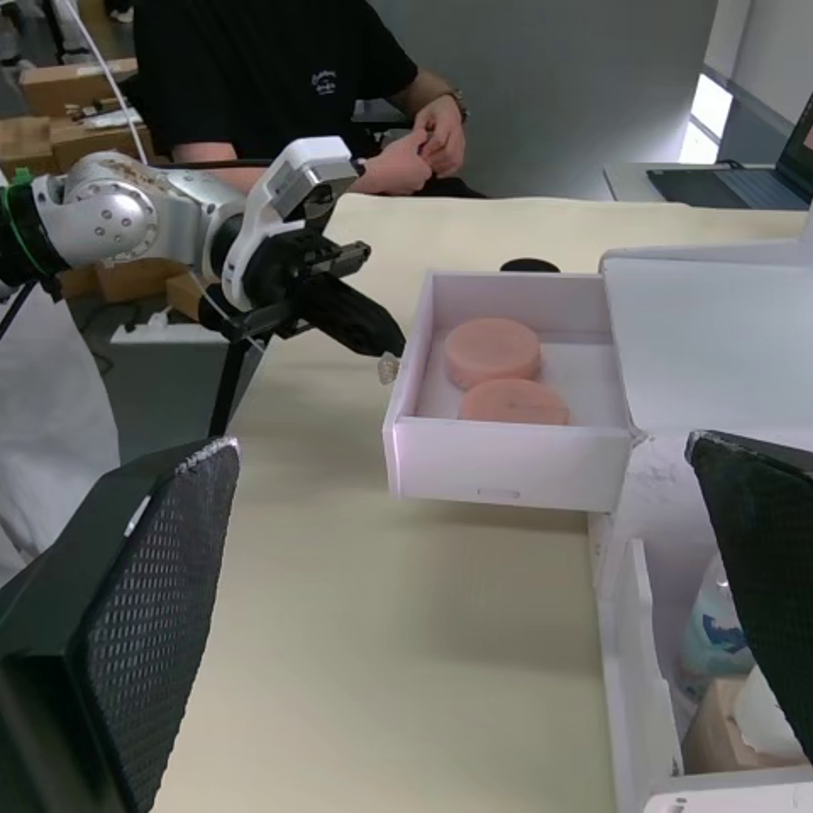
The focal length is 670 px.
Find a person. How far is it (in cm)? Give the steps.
Location: (287, 66)
Edge pixels: (138, 72), (459, 93)
Size in pixels = √((459 - 138)² + (93 - 72)²) = 322 px
True size ≈ 54.1 cm
Depth = focal length × true size / size in pixels = 670 × 54.1 / 322 = 112.6 cm
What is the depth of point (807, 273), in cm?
36.1
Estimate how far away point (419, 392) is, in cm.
35.3
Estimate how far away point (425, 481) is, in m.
0.31
